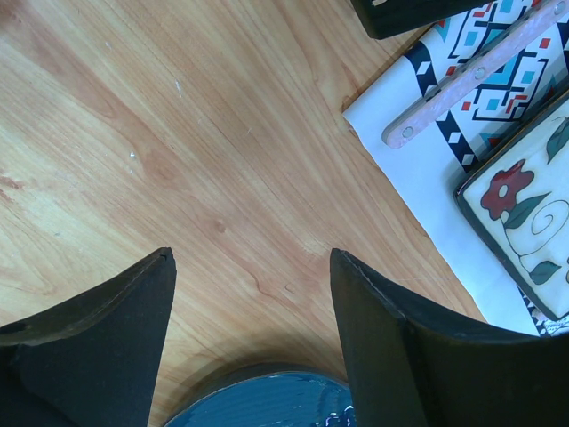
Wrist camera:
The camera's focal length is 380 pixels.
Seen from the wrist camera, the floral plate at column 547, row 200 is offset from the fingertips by 21 centimetres right.
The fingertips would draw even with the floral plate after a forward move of 9 centimetres.
